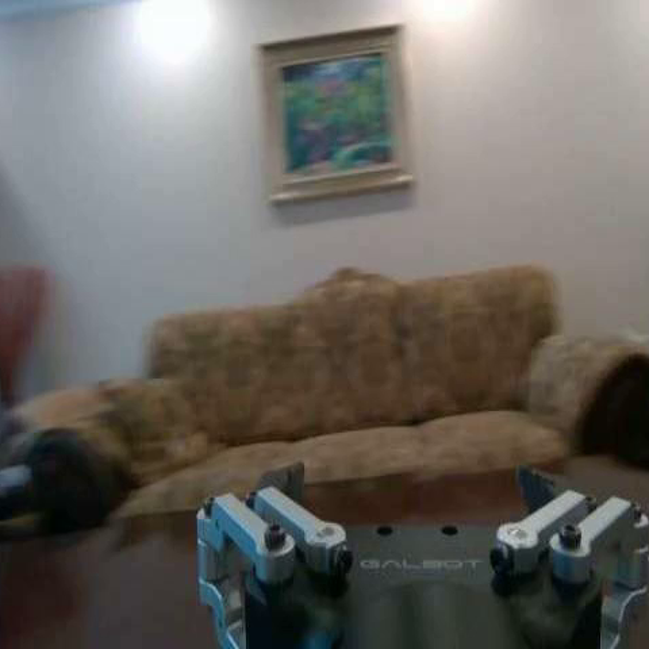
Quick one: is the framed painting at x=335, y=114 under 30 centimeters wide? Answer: no
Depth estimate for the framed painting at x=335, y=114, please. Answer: about 2363 millimeters
